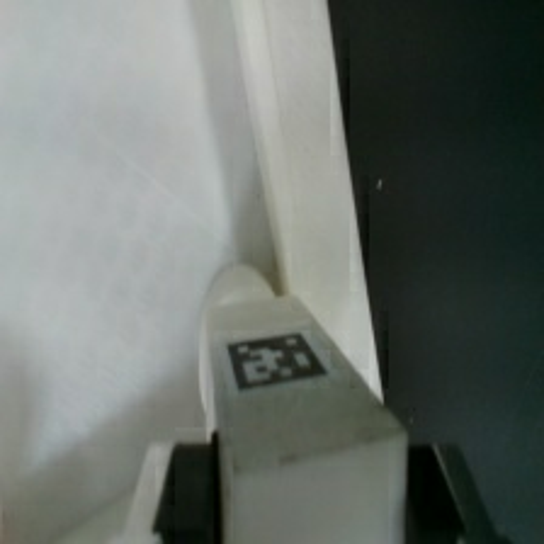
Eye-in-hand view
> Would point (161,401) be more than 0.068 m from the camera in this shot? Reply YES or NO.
YES.
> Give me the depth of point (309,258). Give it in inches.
5.2 in.
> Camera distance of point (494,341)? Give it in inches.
7.2 in.
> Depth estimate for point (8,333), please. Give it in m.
0.143 m.
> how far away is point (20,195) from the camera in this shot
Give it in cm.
13.9 cm.
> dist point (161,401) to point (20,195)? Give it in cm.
6.7 cm.
